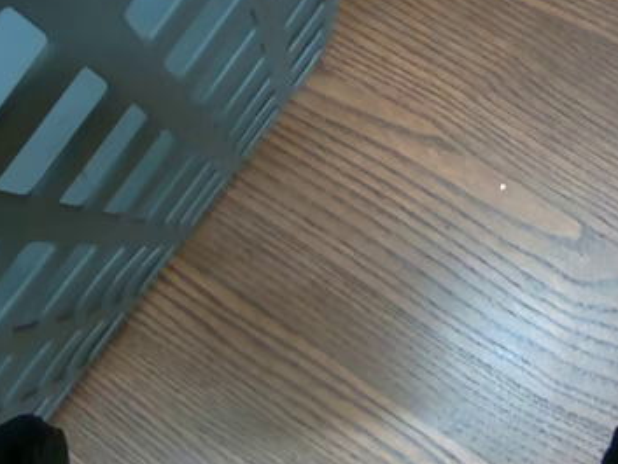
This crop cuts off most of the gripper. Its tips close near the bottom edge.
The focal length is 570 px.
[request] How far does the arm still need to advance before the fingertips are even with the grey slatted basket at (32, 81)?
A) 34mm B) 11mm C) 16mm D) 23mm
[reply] A) 34mm
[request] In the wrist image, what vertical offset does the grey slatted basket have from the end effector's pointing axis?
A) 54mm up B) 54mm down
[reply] A) 54mm up
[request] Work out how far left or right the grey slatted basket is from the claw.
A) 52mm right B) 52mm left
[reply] B) 52mm left
